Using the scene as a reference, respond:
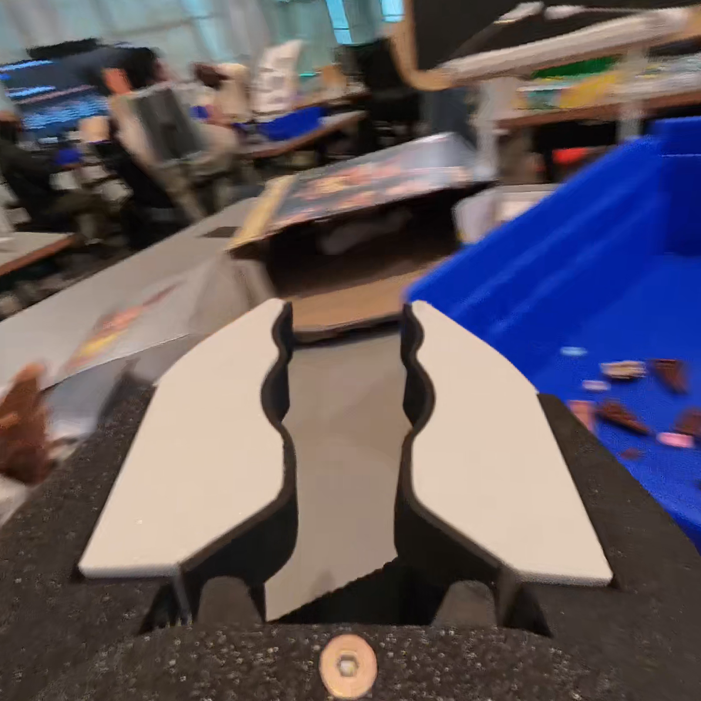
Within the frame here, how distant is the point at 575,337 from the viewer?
0.323 meters

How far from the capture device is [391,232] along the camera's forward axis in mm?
579

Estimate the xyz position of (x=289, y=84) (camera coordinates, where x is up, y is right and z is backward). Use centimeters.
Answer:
(160.9, -37.2, -279.2)

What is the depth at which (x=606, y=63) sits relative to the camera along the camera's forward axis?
5.856ft

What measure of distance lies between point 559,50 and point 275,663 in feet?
1.743

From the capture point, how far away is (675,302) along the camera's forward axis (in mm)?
329

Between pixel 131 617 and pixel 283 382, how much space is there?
53 mm

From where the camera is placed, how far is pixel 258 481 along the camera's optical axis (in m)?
0.075

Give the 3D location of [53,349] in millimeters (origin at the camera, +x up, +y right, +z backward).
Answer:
(3, -355, -562)

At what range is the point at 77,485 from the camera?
0.074 metres

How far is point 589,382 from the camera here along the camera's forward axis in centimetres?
28.4

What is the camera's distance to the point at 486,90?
52.7cm

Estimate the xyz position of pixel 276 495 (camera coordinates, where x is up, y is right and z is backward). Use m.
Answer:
(-0.022, -0.011, -0.073)

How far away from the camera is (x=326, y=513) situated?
0.854ft
